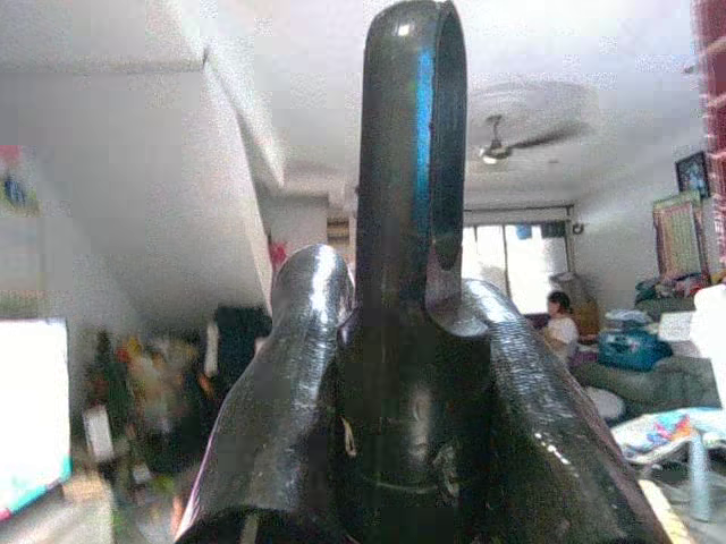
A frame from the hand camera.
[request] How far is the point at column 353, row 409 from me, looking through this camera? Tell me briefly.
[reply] 6.3 cm.
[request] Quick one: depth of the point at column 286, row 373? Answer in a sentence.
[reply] The depth is 6.1 cm.
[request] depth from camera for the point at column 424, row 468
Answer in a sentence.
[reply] It's roughly 6.1 cm from the lens.
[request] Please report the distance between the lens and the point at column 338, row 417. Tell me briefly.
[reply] Roughly 6.2 cm.
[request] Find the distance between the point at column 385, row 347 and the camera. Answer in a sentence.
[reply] It's about 6.2 cm away.
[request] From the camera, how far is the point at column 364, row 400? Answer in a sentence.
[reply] I'd say 6.3 cm.
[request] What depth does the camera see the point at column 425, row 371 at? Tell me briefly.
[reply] Close to 6.1 cm.
